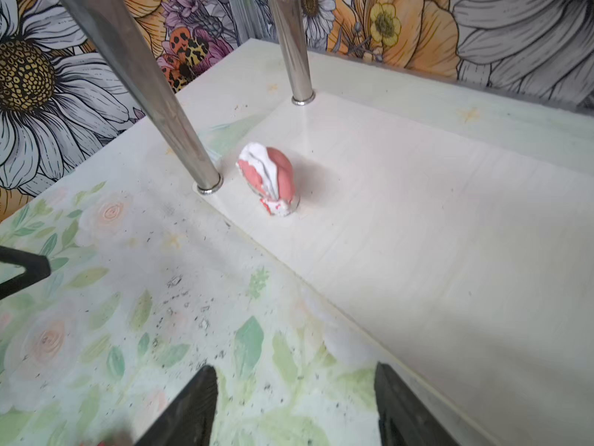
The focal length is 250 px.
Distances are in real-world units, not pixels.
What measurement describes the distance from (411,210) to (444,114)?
0.739 feet

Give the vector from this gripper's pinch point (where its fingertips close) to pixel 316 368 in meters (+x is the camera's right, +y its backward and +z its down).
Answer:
(0.020, -0.127, 0.067)

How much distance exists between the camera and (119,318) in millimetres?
285

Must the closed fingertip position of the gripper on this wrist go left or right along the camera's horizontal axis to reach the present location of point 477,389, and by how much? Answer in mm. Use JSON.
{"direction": "right", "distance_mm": 106}

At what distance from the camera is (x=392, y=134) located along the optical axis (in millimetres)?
262

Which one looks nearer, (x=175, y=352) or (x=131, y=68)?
(x=131, y=68)

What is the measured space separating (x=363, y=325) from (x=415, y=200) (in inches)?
4.31

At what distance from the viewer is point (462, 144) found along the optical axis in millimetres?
238

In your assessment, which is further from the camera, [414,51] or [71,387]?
[414,51]

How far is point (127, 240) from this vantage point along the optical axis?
34.8 centimetres

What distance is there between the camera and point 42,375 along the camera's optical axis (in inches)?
10.47

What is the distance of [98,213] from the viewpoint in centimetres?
39.1

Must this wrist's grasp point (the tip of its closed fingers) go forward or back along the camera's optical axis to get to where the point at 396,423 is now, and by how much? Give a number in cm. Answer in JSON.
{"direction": "back", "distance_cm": 2.2}

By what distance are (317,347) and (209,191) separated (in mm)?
183

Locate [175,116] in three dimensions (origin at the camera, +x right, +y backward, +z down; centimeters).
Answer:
(-10.2, -21.2, -8.2)

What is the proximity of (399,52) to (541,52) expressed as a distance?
194 mm

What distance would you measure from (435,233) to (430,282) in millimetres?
40

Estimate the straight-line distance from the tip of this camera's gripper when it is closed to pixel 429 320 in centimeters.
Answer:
11.6

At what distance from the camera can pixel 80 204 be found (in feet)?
1.351

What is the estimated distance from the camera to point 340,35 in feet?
1.675

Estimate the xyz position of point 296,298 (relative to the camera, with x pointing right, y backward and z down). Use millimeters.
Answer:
(0, -256, 74)

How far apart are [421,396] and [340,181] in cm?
18.2

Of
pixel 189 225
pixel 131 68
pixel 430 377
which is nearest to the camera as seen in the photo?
pixel 430 377

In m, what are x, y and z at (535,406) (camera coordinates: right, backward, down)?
(0.130, -0.132, 0.093)

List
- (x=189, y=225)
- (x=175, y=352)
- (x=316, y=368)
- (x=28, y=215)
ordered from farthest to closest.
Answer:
(x=28, y=215), (x=189, y=225), (x=175, y=352), (x=316, y=368)

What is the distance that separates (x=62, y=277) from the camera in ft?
1.101
